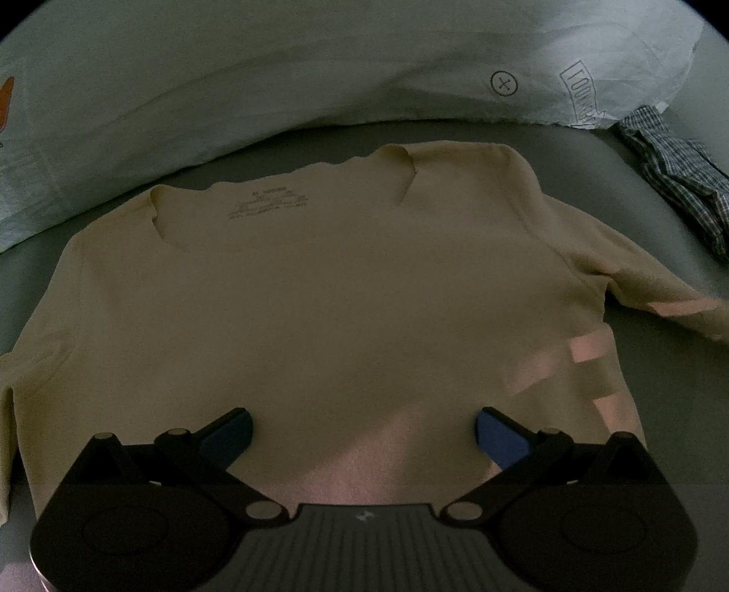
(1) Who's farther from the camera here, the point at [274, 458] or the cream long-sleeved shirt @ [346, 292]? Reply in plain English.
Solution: When the point at [274, 458] and the cream long-sleeved shirt @ [346, 292] are compared by camera distance, the farther is the cream long-sleeved shirt @ [346, 292].
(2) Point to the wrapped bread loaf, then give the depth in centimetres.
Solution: This image doesn't seem to have a wrapped bread loaf in it.
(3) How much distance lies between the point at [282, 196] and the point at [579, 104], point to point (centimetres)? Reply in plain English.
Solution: Measured in 3D, the distance from the point at [282, 196] to the point at [579, 104] is 34.8 cm.
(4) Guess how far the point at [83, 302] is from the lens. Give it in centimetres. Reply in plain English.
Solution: The range from the camera to the point at [83, 302] is 17.6 cm.
